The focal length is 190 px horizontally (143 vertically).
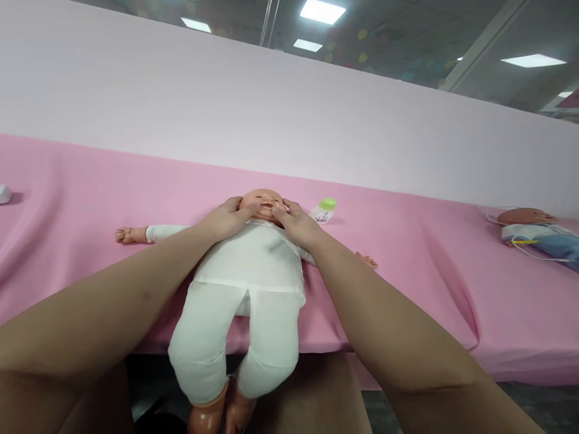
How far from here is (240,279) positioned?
248 millimetres

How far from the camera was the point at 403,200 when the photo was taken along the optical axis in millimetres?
964

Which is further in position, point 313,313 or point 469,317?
point 469,317

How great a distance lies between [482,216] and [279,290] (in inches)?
45.85

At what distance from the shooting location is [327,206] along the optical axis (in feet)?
1.690

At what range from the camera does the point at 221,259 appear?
0.274 metres

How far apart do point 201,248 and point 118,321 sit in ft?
0.449

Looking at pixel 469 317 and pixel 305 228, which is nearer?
pixel 305 228

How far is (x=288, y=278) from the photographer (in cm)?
27.9

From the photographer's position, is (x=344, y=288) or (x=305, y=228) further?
(x=305, y=228)

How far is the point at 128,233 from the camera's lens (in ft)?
0.999

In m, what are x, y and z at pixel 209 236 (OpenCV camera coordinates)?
(-0.124, 0.040, 0.280)

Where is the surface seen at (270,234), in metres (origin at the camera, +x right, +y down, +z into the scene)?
(-0.036, 0.041, 0.341)

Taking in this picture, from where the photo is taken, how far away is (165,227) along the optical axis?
0.320 m

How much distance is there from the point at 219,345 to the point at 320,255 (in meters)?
0.204

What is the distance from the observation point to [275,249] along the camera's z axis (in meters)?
0.317

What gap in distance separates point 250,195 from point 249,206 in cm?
8.7

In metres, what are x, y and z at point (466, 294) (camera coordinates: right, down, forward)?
(0.336, 0.200, 0.445)

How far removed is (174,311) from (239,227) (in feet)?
0.578

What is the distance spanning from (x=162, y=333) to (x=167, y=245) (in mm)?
140

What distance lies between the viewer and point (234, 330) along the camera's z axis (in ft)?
0.797
